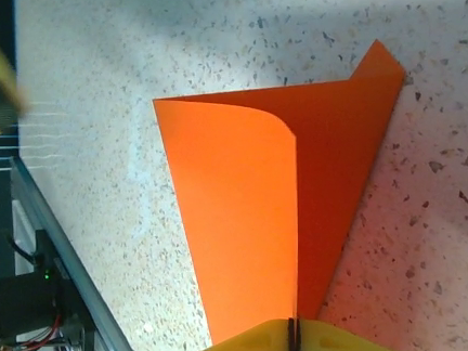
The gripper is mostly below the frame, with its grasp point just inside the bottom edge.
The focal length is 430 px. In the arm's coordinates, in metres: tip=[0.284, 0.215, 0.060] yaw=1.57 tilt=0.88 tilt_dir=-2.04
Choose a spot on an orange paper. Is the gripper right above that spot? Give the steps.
Orange paper: pixel (319, 134)
Where the gripper would land: (425, 285)
Error right in the image ≈ -0.014 m
Error up in the image ≈ 0.046 m
Image right, in the arm's axes = (cos(yaw), sin(yaw)) = (cos(1.57), sin(1.57)) = (0.001, 1.000)
Image up, in the arm's axes = (-sin(yaw), cos(yaw)) = (-1.000, 0.001)
Move = error right · image right + error up · image up = -0.014 · (0.001, 1.000) + 0.046 · (-1.000, 0.001) = (-0.046, -0.014) m
Goal = tip + move = (0.284, 0.215) + (-0.046, -0.014) = (0.238, 0.201) m
Distance to move = √((-0.046)² + (-0.014)²) = 0.048 m
Lined up (within 0.02 m)? 0.048 ≥ 0.02, so no
